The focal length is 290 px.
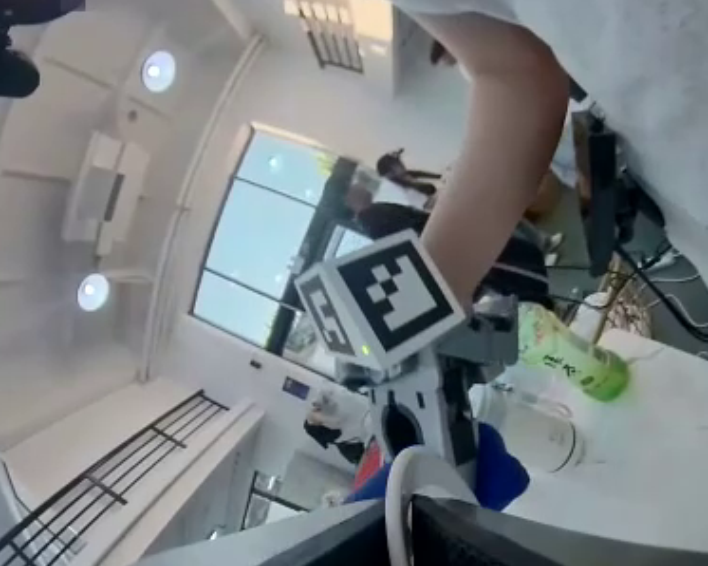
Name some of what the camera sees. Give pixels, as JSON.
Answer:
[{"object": "cloth", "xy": [503, 464]}]

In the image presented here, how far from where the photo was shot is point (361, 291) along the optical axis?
0.148m

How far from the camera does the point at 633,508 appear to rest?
5.80 inches

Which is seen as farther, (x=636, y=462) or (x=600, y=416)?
(x=600, y=416)

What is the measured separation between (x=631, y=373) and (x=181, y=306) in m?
6.042

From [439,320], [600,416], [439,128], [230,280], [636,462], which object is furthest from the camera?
[230,280]

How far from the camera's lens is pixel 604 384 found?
24.5 centimetres

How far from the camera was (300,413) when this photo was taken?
4.592 meters

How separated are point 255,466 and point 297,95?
21.691ft

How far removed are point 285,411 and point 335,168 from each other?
412.7 centimetres

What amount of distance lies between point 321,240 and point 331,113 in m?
2.053

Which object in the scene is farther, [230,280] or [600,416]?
[230,280]

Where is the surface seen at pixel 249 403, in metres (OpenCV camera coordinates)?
(-1.881, 2.018, 4.634)

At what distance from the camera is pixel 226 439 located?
3.720m

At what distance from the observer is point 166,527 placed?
6.904ft

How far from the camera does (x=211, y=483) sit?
3.159 m

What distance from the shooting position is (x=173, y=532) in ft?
7.494

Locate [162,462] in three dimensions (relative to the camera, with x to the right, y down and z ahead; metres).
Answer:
(-2.708, 2.233, 3.086)
